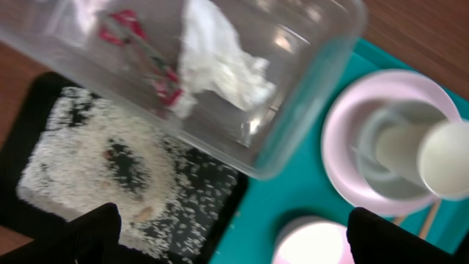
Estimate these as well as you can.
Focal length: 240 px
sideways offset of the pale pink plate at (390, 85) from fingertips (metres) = 0.20 to the right
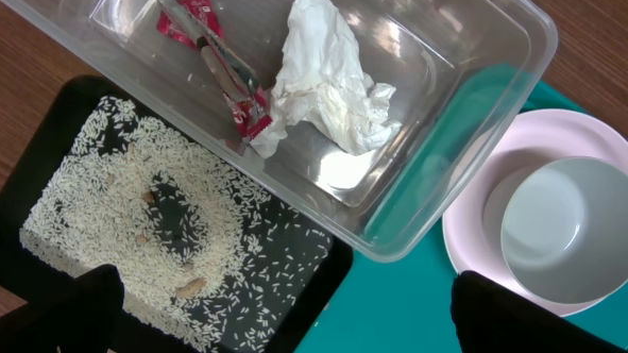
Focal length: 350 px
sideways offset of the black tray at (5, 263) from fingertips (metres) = 0.25 to the left
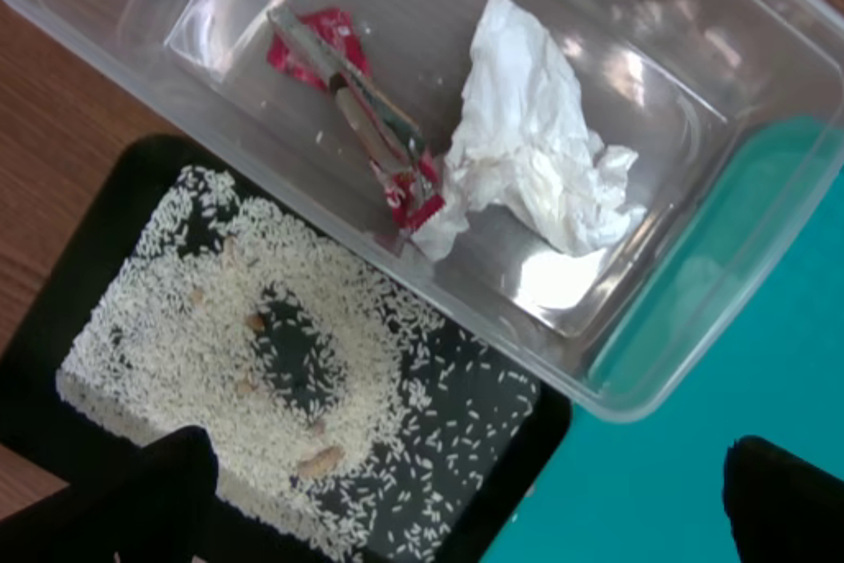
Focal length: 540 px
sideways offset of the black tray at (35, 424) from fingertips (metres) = 0.24 to the left
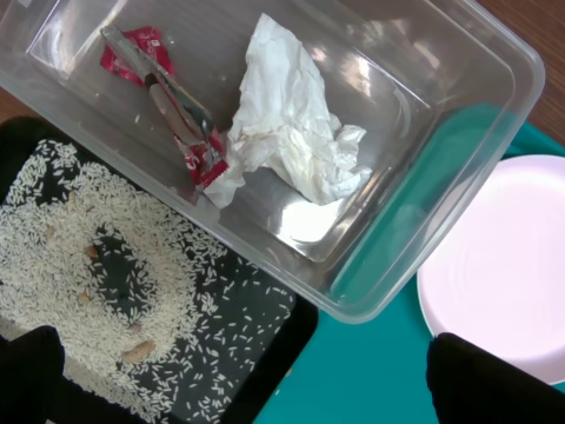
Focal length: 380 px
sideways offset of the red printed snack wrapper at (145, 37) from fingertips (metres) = 0.08 to the left
